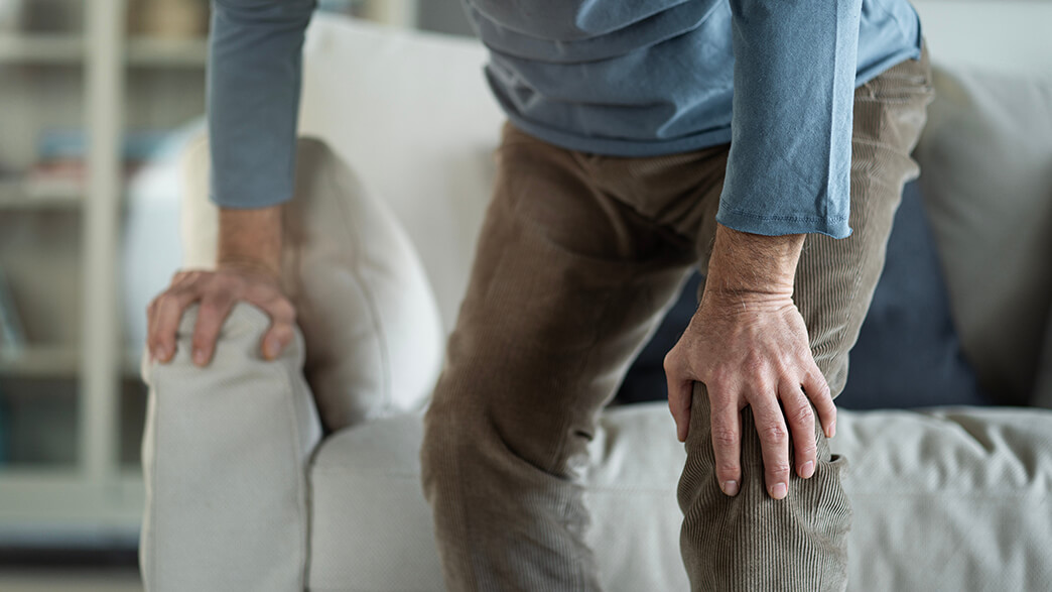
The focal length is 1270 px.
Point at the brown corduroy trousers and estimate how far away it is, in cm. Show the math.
Position in the image: (590, 332)
Opposite edges: (447, 585), (923, 53)
Size in the image = sqrt((923 - 447)^2 + (585 - 53)^2) = 714 px
Physical size ≈ 59.9 cm
Depth = focal length * physical size / size in the image = 1270 * 59.9 / 714 = 106.5 cm
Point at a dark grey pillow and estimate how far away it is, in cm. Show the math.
Position in the image: (887, 334)
Opposite edges: (628, 372), (950, 322)
Size in the image = sqrt((950 - 628)^2 + (372 - 322)^2) = 326 px
Physical size ≈ 38.9 cm
Depth = focal length * physical size / size in the image = 1270 * 38.9 / 326 = 151.5 cm
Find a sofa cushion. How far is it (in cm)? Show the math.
Position in the image: (340, 287)
Opposite edges: (204, 138), (422, 401)
Size in the image = sqrt((422 - 204)^2 + (401 - 138)^2) = 342 px
Physical size ≈ 35.3 cm
Depth = focal length * physical size / size in the image = 1270 * 35.3 / 342 = 131.1 cm
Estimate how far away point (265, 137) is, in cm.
117.4
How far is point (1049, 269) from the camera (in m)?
1.606
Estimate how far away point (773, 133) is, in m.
0.815
